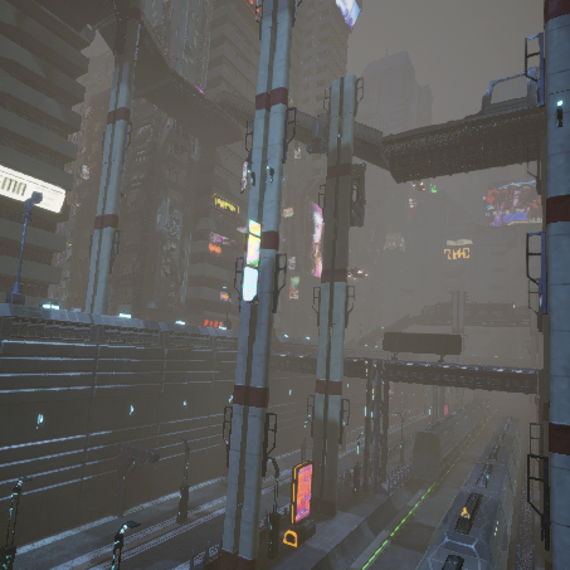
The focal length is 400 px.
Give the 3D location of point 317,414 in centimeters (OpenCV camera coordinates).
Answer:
(261, 1039, 3162)

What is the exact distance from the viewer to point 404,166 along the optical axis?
34.4 m

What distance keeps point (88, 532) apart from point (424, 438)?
31.4 m

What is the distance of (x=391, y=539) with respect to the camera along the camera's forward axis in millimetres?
28732

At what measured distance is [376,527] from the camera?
30.1m

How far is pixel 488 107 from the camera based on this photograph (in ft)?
99.5

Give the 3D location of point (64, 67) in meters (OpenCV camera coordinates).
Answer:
(-21.25, -20.91, 40.15)

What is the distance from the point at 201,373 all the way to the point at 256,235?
17.2 m

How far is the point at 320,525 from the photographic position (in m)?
28.2

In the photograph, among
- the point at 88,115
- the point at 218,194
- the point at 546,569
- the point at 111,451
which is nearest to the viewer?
the point at 546,569

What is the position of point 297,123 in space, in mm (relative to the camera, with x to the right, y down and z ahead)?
(1192, -15117, 38834)

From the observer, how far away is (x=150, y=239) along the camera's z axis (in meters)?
48.0

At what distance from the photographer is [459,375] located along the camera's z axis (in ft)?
112

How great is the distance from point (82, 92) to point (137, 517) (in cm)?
3834

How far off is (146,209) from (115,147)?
1471cm

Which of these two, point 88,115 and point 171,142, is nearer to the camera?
point 171,142

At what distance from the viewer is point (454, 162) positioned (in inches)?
1285

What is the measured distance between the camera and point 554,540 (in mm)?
14453

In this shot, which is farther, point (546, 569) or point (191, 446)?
point (191, 446)

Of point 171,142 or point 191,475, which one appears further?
point 171,142

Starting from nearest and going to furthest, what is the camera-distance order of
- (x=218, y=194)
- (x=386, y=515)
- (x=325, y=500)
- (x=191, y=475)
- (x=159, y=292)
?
(x=325, y=500) → (x=386, y=515) → (x=191, y=475) → (x=159, y=292) → (x=218, y=194)

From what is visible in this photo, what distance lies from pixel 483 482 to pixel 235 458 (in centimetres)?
1528

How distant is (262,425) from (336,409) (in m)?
10.6
